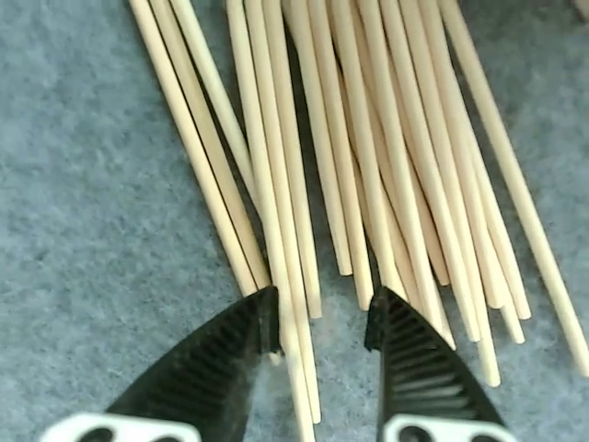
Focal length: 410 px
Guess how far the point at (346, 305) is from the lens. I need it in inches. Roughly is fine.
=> Depth: 6in.
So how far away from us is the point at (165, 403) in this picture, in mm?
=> Somewhere near 81mm.
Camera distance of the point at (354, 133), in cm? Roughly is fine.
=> I'd estimate 14cm.
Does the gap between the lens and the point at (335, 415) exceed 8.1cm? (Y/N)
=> Y.
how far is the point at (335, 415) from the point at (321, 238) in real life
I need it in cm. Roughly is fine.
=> Roughly 7cm in a straight line.
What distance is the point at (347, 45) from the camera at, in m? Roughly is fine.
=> It's about 0.14m away.
